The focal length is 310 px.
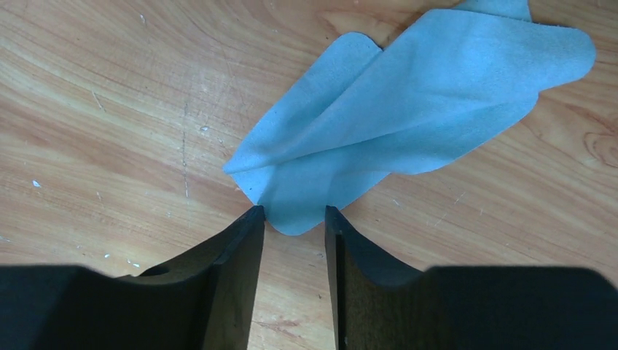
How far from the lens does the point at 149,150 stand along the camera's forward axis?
14.2 cm

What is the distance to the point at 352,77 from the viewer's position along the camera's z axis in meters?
0.127

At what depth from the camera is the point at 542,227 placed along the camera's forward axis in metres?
0.153

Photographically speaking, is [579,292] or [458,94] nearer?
[579,292]

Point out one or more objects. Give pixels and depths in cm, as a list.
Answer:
- light blue cloth [423, 102]: 12.6 cm

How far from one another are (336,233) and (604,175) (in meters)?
0.134

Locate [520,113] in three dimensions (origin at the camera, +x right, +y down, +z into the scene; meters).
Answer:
(0.090, -0.025, 0.130)

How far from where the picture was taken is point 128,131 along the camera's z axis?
13.9 centimetres

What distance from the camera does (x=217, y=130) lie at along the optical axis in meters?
0.139

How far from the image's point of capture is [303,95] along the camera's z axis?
0.427 feet

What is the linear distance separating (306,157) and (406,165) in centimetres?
4.3

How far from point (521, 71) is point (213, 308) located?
137 millimetres

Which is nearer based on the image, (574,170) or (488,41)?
(488,41)

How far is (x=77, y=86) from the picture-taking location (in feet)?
0.436

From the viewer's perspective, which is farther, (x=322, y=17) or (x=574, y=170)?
(x=574, y=170)

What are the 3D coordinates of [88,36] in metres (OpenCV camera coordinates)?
(-0.088, -0.056, 0.126)

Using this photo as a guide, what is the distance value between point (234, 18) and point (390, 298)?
0.388 ft

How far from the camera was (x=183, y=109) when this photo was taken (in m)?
0.136
